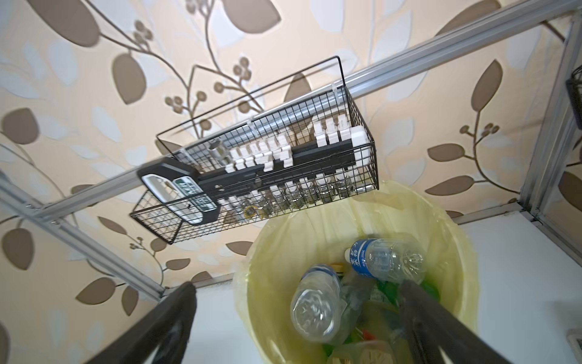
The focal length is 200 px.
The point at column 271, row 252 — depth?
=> I'd say 13.4 inches.
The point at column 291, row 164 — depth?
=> I'd say 10.0 inches.
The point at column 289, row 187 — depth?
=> I'd say 11.7 inches.
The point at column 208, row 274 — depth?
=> I'd say 28.5 inches.
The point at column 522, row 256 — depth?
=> I'd say 16.7 inches.
